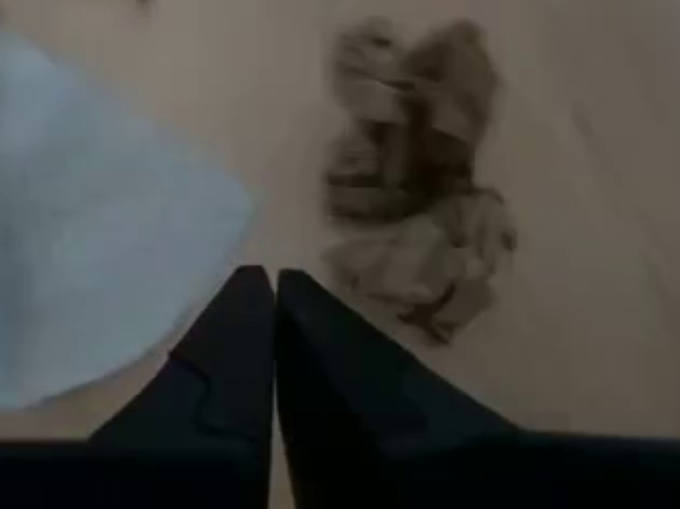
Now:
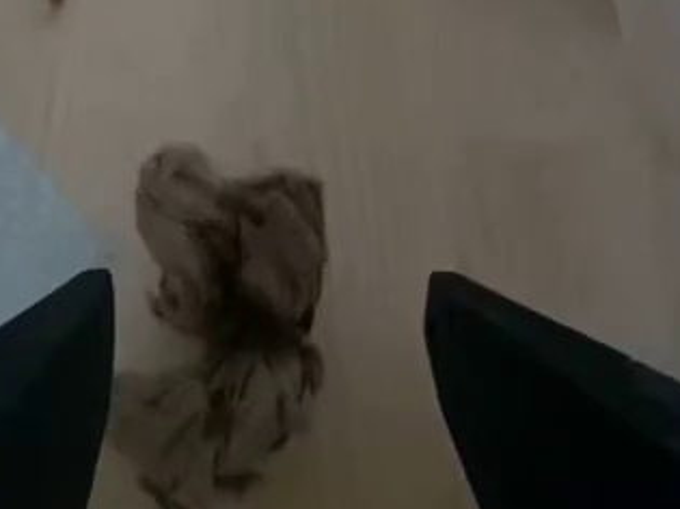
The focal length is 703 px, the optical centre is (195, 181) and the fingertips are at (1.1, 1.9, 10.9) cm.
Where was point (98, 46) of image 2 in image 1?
[194, 22]
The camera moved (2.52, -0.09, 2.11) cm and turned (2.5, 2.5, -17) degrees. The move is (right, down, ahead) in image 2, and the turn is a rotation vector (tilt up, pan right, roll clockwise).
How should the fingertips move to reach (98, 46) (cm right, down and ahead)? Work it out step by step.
In image 1: (194, 22)
Lens distortion: small
Without the rotation = (194, 22) rotated by (-2.5, -2.5, 17) degrees = (206, 56)
Disparity in x = 206 − 98 = 108 px
Pixels from centre = 206 − 195 = 11 px
Depth = (focal length × move right − pixels from centre × move ahead) ÷ disparity = (703 × 2.52 − 11 × 2.11) ÷ 108 = (1771.56 − 23.21) ÷ 108 = 1748.35 ÷ 108 = 16.2 cm
Right of the camera = (x − centre x) × depth ÷ focal length = (98 − 195) × 16.2 ÷ 703 = -2.2 cm
Down from the camera = (y − centre y) × depth ÷ focal length = (46 − 181) × 16.2 ÷ 703 = -3.1 cm
Offset = (right, down, depth) − fingertips = (-2.2, -3.1, 16.2) − (1.1, 1.9, 10.9) = (-3.3, -5.0, 5.3) cm
Would the fingertips close on that exact spot? no
